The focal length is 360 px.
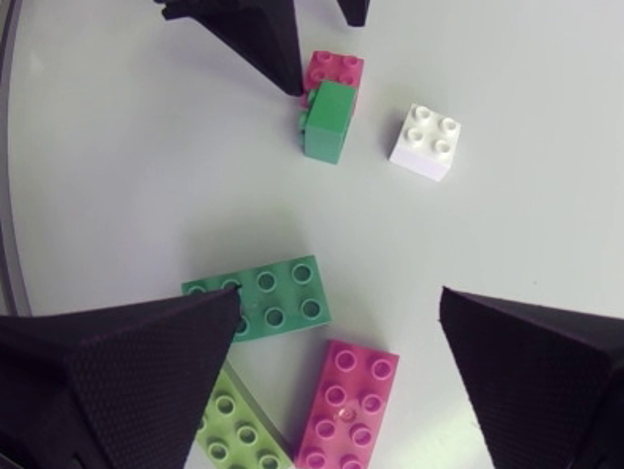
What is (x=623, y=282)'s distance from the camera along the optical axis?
7.01 inches

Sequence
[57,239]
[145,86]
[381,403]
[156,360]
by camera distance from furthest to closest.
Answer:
1. [145,86]
2. [57,239]
3. [381,403]
4. [156,360]

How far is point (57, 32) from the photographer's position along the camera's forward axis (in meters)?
0.230

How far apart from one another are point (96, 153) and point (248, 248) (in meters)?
0.119

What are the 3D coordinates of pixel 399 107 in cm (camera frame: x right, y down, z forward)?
(5.3, -7.8, 20.8)

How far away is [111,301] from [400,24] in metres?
0.265

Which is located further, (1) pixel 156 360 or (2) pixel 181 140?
(2) pixel 181 140

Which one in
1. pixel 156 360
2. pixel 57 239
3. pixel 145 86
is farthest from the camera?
pixel 145 86

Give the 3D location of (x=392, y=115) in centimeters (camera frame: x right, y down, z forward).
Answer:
(4.8, -7.2, 20.7)

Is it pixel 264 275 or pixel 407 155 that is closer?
pixel 264 275

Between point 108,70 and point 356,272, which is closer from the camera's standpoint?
point 356,272

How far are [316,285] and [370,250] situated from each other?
0.040 metres

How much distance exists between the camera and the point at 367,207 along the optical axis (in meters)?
0.189

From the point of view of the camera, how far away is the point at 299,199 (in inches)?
7.46

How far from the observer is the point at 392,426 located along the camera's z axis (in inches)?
6.20

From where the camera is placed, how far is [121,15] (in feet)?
0.764

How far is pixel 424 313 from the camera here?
0.174 meters

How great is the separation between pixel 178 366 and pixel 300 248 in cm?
11.0

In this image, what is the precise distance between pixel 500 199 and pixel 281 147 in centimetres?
13.2

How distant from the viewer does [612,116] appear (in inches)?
8.58

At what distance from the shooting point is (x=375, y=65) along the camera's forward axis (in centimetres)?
21.8

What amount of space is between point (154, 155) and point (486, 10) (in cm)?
28.9

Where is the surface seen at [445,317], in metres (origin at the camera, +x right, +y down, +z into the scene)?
(0.042, 0.027, 0.107)
